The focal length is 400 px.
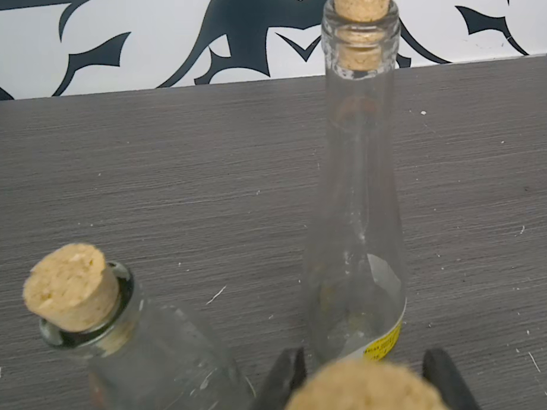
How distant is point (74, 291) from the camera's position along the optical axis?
0.143 metres

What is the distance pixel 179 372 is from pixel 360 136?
0.411ft

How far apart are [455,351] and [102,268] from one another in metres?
0.333

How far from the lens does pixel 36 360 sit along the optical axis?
0.430 metres

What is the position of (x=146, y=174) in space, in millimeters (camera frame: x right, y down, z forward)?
(-151, -41, 546)

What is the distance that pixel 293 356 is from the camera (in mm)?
96

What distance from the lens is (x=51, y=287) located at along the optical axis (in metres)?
0.144

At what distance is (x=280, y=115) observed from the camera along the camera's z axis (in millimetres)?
583

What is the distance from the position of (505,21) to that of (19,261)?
72.6 centimetres

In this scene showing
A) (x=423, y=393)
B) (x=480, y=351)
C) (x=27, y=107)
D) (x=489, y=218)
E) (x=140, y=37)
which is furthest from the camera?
(x=27, y=107)

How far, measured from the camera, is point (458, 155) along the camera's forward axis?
0.495 m

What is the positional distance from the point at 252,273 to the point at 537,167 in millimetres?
378

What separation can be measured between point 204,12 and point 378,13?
0.509 m

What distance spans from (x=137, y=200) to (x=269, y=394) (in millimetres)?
467

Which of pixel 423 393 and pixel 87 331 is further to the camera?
pixel 87 331

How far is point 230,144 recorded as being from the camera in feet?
1.839

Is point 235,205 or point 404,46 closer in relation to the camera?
point 235,205

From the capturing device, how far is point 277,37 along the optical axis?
1.967 feet

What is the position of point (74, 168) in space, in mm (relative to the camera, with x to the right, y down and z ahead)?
(-241, -49, 568)

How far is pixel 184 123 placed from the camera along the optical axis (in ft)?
1.959

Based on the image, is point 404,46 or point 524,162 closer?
point 524,162

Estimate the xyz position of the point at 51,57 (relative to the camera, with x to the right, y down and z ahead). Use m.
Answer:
(-0.307, -0.203, 0.630)

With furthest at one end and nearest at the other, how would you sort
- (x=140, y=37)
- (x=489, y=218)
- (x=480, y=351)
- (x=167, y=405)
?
1. (x=140, y=37)
2. (x=489, y=218)
3. (x=480, y=351)
4. (x=167, y=405)
